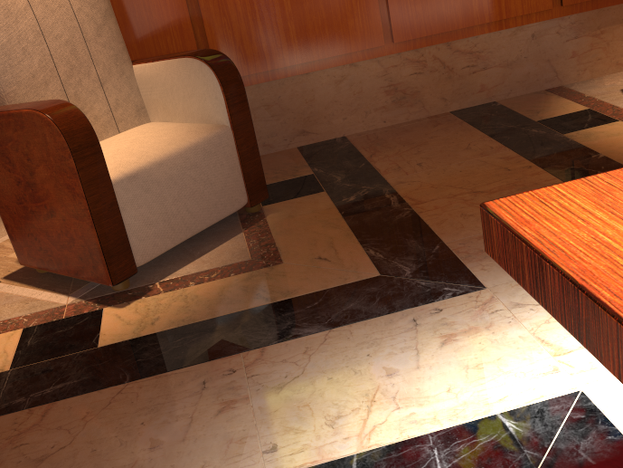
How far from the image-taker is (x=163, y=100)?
9.49ft

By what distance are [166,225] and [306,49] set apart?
4.09ft

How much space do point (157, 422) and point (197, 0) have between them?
205 centimetres

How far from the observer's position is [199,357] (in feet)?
6.68

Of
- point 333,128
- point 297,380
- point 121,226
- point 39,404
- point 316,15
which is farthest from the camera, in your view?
point 333,128

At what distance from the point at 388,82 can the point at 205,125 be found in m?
1.14

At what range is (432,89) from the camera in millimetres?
3641

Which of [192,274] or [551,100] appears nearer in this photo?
[192,274]

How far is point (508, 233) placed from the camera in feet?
3.67

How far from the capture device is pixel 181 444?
1.71 m

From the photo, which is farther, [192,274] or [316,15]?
[316,15]

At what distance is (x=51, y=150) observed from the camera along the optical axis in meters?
2.33

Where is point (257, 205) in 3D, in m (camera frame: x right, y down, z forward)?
(-0.20, -0.10, 2.91)

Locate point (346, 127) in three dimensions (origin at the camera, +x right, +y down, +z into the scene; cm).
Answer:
(16, -49, 363)

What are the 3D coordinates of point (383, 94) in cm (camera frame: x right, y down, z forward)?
(33, -63, 361)

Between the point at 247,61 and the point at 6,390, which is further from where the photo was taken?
the point at 247,61

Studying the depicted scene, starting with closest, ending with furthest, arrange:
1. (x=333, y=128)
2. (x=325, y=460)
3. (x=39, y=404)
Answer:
(x=325, y=460)
(x=39, y=404)
(x=333, y=128)

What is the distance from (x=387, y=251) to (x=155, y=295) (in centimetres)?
71

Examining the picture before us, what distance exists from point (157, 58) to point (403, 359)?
158cm

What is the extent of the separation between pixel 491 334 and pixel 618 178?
75cm

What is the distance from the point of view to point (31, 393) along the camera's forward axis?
203 cm

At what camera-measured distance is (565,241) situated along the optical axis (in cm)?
104

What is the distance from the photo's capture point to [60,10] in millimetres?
2693
